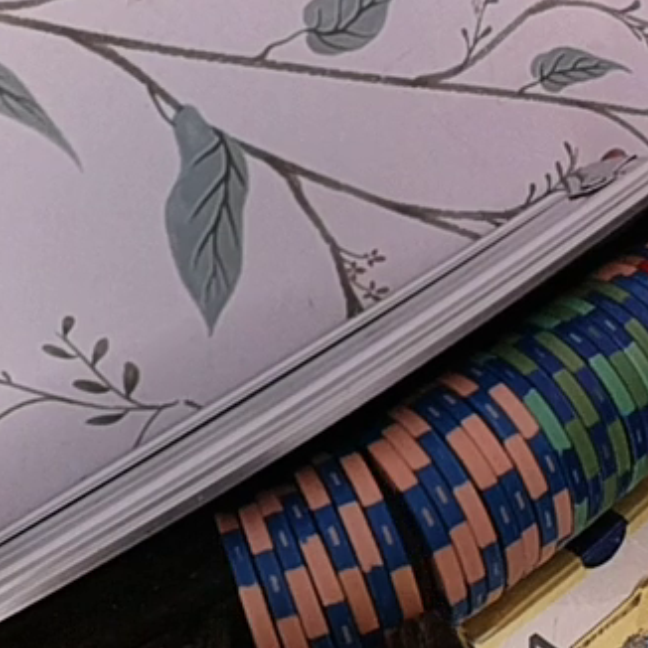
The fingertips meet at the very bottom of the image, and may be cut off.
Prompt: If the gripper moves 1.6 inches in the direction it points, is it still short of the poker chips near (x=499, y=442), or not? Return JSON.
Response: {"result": false}

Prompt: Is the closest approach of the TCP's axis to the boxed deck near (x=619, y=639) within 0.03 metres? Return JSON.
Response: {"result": false}

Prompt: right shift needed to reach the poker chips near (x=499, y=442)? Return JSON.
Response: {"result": true}

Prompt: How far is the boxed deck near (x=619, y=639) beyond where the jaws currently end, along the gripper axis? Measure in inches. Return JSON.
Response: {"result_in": 0.7}

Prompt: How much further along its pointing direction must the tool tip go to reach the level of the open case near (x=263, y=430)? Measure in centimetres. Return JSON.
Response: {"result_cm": 1.9}

